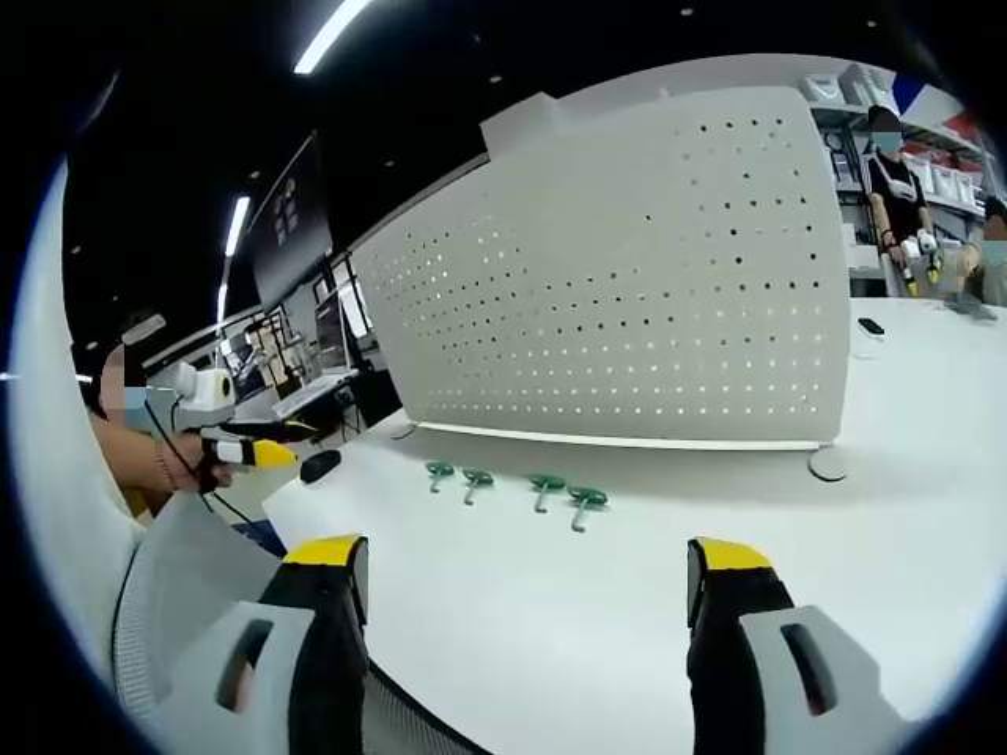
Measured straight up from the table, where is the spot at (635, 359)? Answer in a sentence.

Measured up from the table, the spot at (635, 359) is at 11.2 cm.

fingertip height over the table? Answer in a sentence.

The fingertips are 13.6 cm off the table.

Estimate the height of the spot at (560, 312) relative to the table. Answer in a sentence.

The spot at (560, 312) is 17.5 cm above the table.

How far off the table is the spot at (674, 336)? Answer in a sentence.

Measured up from the table, the spot at (674, 336) is at 13.5 cm.

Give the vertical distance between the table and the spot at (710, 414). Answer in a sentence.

Relative to the table, the height of the spot at (710, 414) is 4.5 cm.

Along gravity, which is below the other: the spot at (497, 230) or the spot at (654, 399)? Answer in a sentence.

Of the spot at (497, 230) and the spot at (654, 399), the spot at (654, 399) is lower.

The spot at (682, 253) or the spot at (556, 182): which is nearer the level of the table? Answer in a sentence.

The one that's lower is the spot at (682, 253).

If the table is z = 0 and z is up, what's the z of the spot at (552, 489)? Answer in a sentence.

Measured up from the table, the spot at (552, 489) is at 0.0 cm.

